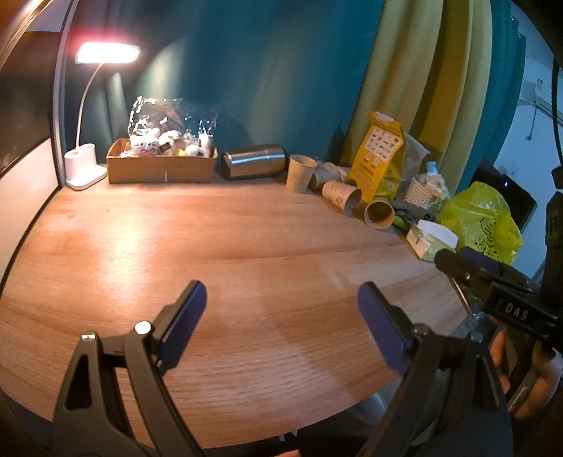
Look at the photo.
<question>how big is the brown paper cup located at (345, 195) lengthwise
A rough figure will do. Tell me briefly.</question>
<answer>Lengthwise, the brown paper cup located at (345, 195) comes in at around 10 cm.</answer>
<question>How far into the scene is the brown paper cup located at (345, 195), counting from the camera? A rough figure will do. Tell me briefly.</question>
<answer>The z-distance from the camera to the brown paper cup located at (345, 195) is 49 cm.</answer>
